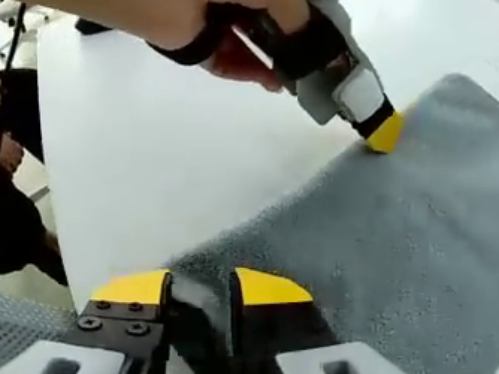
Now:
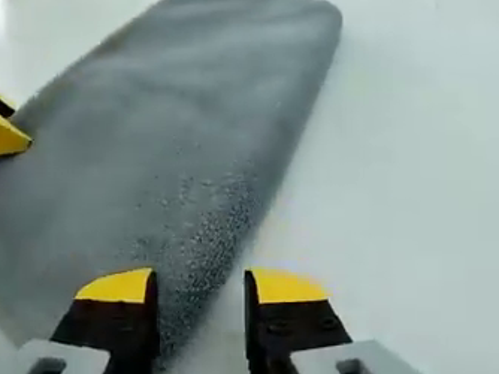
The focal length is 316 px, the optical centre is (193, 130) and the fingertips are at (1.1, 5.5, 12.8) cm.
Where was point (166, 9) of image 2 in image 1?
[433, 106]
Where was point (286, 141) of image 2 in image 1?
out of view
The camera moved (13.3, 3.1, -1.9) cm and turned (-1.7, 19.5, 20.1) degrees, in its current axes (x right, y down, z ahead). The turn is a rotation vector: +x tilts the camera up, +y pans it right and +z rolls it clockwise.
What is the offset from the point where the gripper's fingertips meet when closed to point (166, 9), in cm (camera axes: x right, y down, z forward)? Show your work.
Match in image 1: (433, 106)
Lens distortion: too large to triangulate
Depth by eye: about 28.4 cm
Right of the camera: about -2.5 cm
Down from the camera: about -11.4 cm
Offset = (right, down, depth) - fingertips = (-2.5, -11.4, 28.4) - (1.1, 5.5, 12.8) = (-3.6, -16.9, 15.6) cm
Would the fingertips close on that exact spot? no
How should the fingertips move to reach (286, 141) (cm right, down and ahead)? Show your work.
Match in image 1: out of view, so can't triangulate
Depth by eye: about 17.6 cm
Right of the camera = (x - centre x) * depth / focal length = (286 - 193) * 17.6 / 316 = 5.2 cm
Down from the camera = (y - centre y) * depth / focal length = (141 - 130) * 17.6 / 316 = 0.6 cm
Offset = (right, down, depth) - fingertips = (5.2, 0.6, 17.6) - (1.1, 5.5, 12.8) = (4.1, -4.9, 4.8) cm
Would the fingertips close on that exact spot? no
